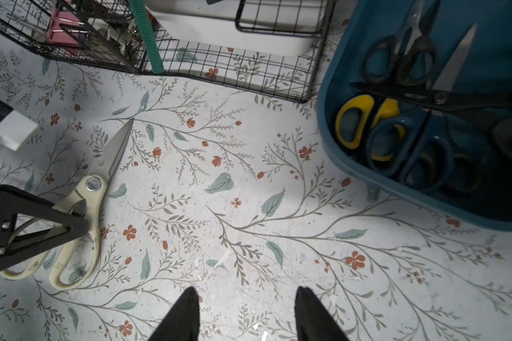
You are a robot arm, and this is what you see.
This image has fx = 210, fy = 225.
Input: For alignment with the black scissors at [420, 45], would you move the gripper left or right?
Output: Right.
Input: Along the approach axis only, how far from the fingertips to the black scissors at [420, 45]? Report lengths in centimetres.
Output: About 16.4 centimetres.
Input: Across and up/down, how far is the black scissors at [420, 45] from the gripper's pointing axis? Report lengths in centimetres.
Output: Right 15.0 centimetres and up 10.2 centimetres.
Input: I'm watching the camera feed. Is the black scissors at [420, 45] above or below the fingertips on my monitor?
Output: Above.
